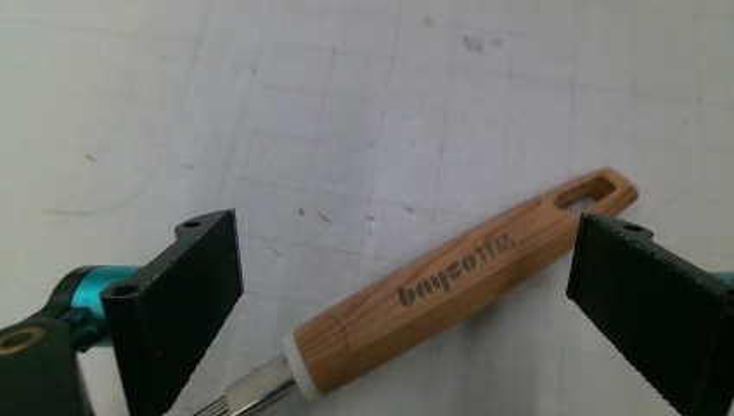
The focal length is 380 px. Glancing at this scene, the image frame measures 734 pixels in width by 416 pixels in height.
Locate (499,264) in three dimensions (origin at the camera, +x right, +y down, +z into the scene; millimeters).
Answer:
(39, 17, 111)

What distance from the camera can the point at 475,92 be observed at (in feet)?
0.48

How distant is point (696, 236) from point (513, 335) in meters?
0.07

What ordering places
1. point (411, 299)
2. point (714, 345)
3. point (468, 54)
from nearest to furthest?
1. point (714, 345)
2. point (411, 299)
3. point (468, 54)

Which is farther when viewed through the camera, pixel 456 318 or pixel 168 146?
pixel 168 146

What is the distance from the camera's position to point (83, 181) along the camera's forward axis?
14.0 cm

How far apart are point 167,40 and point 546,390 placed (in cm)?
19.2

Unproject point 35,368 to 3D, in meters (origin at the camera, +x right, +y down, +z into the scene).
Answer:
(-0.045, 0.021, 0.050)

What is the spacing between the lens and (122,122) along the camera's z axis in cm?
14.5

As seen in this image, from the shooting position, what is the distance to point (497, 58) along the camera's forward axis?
14.9cm

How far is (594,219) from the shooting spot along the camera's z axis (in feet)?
0.28

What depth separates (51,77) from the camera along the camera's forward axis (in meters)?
0.15

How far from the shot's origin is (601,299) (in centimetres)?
8.4

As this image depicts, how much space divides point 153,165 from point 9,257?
58mm

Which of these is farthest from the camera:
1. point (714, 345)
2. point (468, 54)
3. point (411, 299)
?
point (468, 54)

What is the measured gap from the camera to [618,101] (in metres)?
0.14

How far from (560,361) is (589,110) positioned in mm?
93

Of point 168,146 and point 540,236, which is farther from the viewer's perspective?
point 168,146

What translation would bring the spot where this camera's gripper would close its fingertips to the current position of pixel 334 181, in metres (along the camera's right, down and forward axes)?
(-0.021, -0.017, 0.025)

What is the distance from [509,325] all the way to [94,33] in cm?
19.8

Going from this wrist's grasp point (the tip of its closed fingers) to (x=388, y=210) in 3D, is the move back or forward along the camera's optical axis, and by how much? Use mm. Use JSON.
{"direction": "forward", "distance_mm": 22}

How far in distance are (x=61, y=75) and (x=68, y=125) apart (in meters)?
0.02

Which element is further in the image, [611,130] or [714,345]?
[611,130]

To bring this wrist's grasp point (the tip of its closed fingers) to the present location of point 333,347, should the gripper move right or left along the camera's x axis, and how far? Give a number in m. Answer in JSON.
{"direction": "left", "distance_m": 0.019}

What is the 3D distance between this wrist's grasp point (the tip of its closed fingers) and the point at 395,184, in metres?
0.03

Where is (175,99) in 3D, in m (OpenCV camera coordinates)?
(-0.075, -0.043, 0.147)

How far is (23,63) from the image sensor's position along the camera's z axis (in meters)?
0.15
